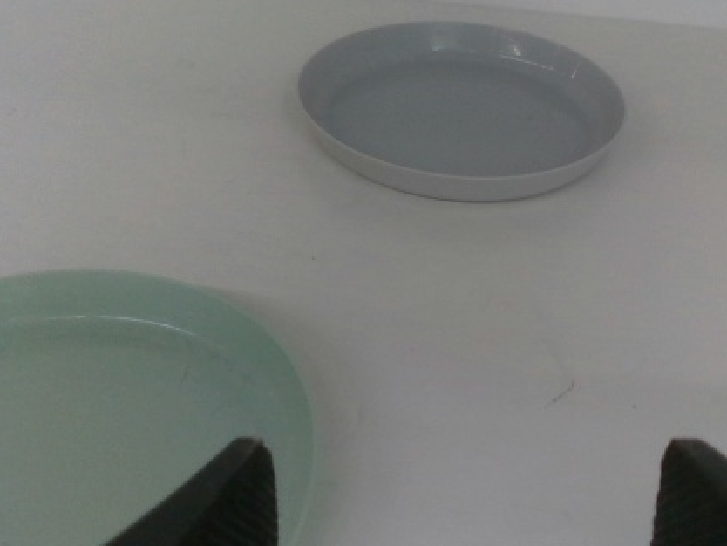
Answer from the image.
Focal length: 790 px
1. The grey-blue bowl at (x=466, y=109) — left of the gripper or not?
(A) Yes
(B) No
B
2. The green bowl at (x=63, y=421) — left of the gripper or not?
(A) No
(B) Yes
B
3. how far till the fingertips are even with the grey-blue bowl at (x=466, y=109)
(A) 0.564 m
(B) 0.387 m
B
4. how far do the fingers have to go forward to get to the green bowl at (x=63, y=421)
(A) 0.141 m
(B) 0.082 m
A
